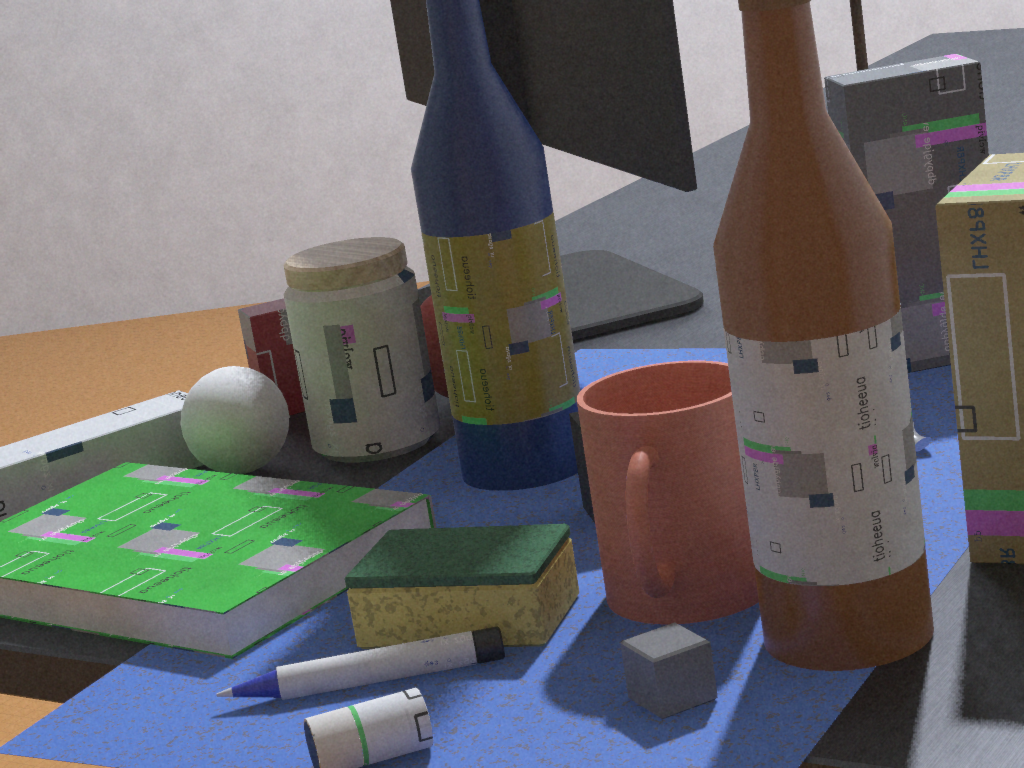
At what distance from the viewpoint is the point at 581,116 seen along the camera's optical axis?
1443mm

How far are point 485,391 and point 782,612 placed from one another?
12.49 inches

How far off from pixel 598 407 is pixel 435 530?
0.343 ft

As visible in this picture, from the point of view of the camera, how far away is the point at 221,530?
115.3 centimetres

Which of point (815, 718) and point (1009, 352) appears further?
point (1009, 352)

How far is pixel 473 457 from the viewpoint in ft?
4.022

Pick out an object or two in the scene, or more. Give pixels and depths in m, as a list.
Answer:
- mug [668, 492]: 0.982 m
- book [192, 554]: 1.123 m

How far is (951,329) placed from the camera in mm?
985

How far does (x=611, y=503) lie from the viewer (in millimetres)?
999

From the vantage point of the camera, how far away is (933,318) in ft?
4.293

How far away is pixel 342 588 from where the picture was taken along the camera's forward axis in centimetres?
110.8

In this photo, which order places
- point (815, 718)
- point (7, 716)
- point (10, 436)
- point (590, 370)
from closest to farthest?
point (815, 718), point (590, 370), point (7, 716), point (10, 436)

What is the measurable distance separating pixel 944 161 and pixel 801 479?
43.9 centimetres

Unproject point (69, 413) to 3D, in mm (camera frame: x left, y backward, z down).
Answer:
(841, -4057, 56)

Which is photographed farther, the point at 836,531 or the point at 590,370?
the point at 590,370

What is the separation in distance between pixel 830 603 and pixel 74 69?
389.3 centimetres

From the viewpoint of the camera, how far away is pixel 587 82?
141.7cm

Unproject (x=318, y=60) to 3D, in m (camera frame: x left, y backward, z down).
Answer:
(0.411, -4.531, -0.686)
